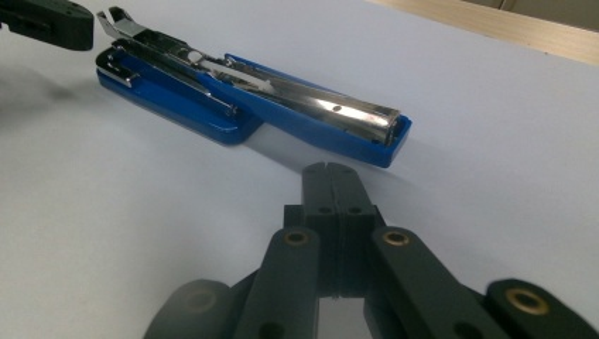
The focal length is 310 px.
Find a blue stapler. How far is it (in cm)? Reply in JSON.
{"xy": [223, 95], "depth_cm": 16.8}
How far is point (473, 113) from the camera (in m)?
0.186
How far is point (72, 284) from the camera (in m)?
0.131
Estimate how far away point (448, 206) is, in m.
0.147
